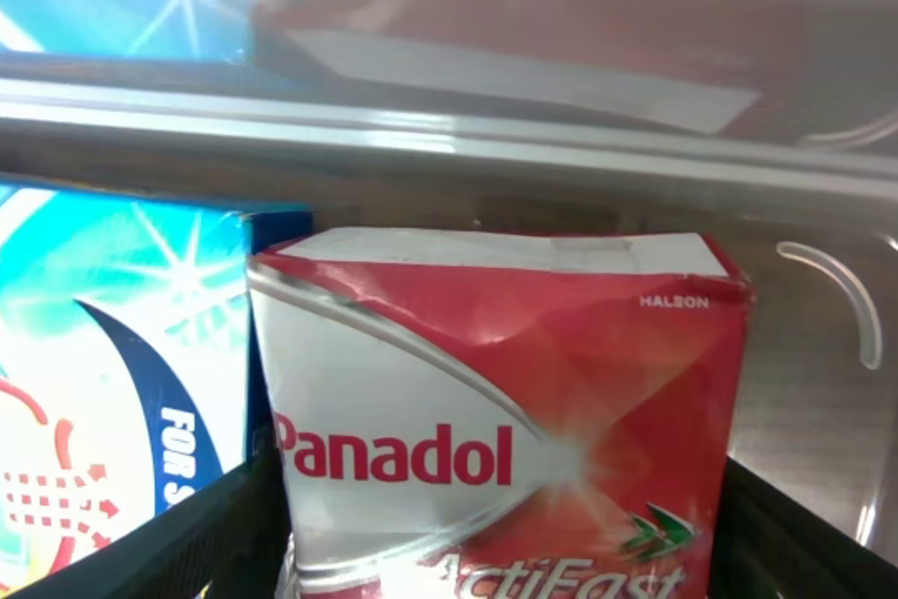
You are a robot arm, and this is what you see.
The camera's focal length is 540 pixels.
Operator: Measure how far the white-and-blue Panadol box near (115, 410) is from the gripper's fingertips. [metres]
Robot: 0.068
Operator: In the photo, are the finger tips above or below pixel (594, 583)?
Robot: above
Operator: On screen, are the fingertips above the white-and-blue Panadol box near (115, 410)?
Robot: no
